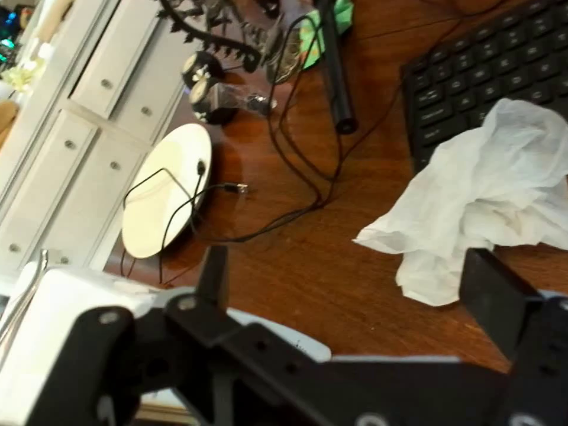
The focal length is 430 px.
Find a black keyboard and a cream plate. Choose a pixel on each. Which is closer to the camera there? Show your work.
Black keyboard: pixel (519, 77), depth ~ 32.6 cm
Cream plate: pixel (157, 194), depth ~ 68.3 cm
Comparison: 32.6 < 68.3
Answer: black keyboard
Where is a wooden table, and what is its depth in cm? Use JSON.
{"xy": [303, 277], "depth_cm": 42.9}
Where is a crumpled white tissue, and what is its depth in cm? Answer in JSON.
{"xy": [494, 190], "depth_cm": 29.3}
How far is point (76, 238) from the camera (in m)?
1.683
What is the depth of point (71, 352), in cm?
9.5
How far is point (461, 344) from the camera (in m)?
0.300
